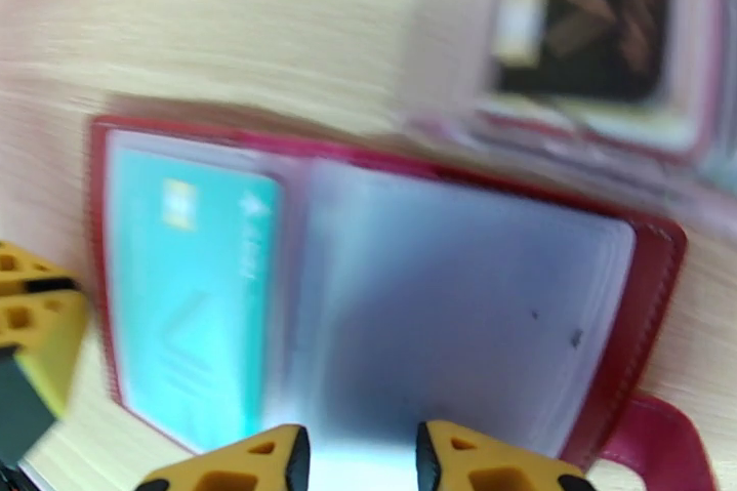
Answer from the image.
Question: After spinning the image a full circle, would the teal credit card seen at (189, 304) lie right or left of centre?
Answer: left

Question: Would someone who claims the dark-red card holder seen at (651, 295) lies right of the image centre be mistaken?
Answer: no

